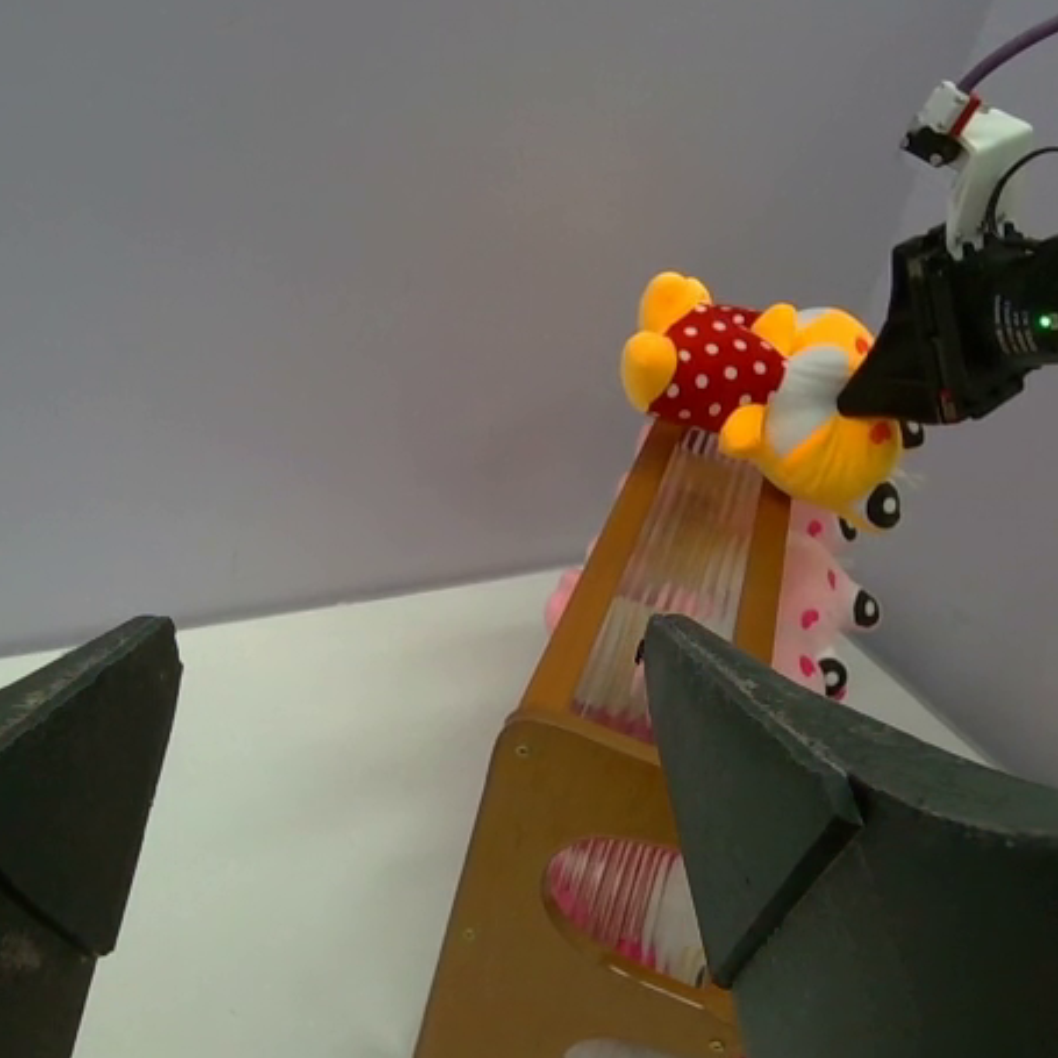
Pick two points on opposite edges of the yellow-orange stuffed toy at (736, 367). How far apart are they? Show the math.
True size ≈ 18.6 cm
Edge pixels: (641, 325), (910, 445)
Size in the image = √((910 - 641)² + (445 - 325)²) = 295 px
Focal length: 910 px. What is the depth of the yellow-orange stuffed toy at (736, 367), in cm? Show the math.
Depth = focal length · true size / size in the image = 910 · 18.6 / 295 = 57.4 cm
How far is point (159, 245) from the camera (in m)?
0.63
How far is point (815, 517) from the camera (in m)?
0.71
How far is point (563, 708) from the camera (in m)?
0.40
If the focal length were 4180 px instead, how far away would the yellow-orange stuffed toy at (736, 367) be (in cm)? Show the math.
Depth = focal length · true size / size in the image = 4180 · 18.6 / 295 = 263.6 cm
